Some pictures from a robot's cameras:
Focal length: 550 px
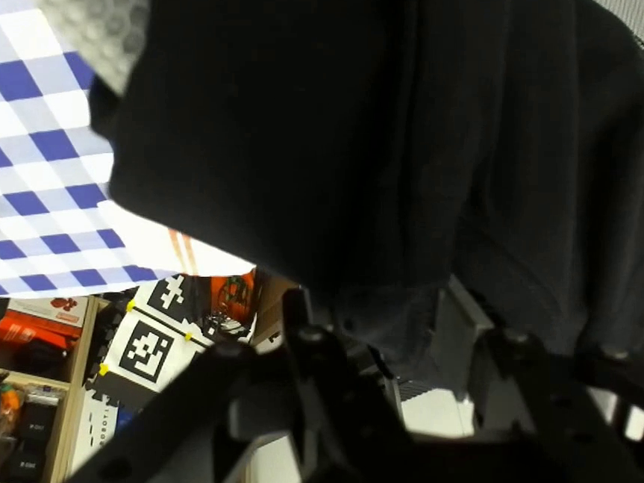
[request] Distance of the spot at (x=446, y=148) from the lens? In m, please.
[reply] The depth is 0.149 metres.
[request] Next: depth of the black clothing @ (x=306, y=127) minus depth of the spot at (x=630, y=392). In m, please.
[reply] 0.030 metres behind.
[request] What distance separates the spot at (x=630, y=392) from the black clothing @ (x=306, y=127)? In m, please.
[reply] They're about 0.096 metres apart.
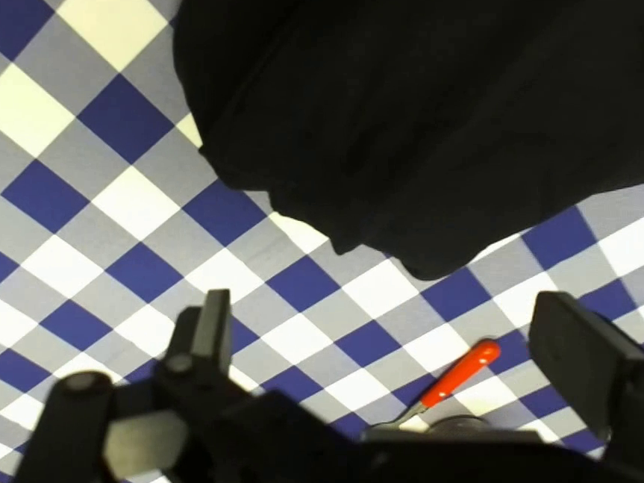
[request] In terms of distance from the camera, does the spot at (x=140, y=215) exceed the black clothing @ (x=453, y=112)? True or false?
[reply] true
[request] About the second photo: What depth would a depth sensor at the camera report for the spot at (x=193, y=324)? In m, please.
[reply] The spot at (x=193, y=324) sits about 0.139 metres away.
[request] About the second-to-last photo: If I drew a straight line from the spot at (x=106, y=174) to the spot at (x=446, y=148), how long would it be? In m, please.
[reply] Best guess: 0.546 metres.
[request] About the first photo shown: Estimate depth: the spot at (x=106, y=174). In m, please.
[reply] About 0.614 metres from the camera.
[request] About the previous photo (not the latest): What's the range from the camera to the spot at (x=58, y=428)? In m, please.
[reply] Approximately 1.637 metres.
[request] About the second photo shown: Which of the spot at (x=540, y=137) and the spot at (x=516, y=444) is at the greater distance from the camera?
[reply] Looks like the spot at (x=540, y=137).
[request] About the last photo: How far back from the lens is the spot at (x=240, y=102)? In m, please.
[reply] 0.315 metres.
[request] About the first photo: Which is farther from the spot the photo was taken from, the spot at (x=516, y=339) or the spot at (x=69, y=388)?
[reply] The spot at (x=69, y=388), I'd say.
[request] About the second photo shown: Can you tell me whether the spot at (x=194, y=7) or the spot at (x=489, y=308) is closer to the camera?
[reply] It looks like the spot at (x=194, y=7) is nearer.
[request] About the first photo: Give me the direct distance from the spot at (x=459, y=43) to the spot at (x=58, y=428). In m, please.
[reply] About 1.832 metres.
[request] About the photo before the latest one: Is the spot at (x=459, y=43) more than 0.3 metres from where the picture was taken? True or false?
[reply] false
